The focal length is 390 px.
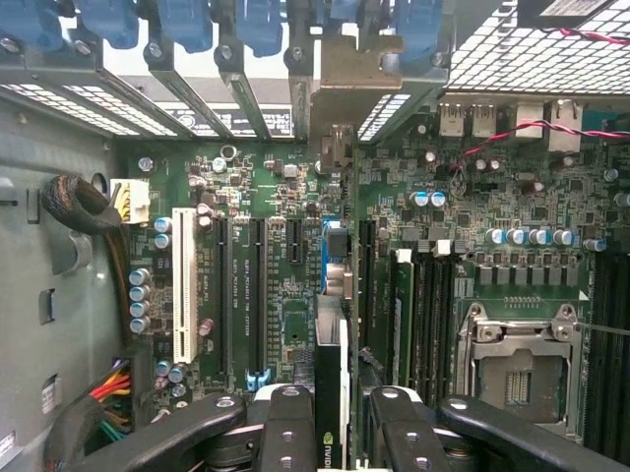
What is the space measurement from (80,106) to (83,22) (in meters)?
0.053

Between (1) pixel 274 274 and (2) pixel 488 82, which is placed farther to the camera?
(1) pixel 274 274

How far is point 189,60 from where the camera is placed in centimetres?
11.1

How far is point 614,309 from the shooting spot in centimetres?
22.9

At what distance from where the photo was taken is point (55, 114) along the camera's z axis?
15.6 centimetres

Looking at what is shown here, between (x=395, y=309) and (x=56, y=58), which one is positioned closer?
(x=56, y=58)

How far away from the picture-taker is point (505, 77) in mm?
167

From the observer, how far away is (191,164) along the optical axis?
0.220 meters

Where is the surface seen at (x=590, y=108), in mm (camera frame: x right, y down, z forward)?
(149, -71, 207)

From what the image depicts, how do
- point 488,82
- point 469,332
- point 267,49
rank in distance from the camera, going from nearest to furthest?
1. point 267,49
2. point 488,82
3. point 469,332

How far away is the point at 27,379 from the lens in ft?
0.501

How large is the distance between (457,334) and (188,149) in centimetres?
19.0

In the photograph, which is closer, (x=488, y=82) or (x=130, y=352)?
(x=488, y=82)

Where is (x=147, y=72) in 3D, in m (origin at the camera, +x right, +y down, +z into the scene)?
(-0.052, -0.052, 0.120)

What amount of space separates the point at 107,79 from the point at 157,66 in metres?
0.021

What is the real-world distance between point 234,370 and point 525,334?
0.173 meters

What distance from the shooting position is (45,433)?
0.534ft

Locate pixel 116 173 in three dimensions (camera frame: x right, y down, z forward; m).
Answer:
(-0.112, -0.038, 0.218)

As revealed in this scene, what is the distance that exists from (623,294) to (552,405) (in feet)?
0.260

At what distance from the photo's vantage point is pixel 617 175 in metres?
0.226

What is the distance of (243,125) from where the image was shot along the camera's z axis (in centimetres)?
18.4

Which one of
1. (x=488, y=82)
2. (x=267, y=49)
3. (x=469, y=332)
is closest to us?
(x=267, y=49)

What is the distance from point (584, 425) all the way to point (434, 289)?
5.12 inches
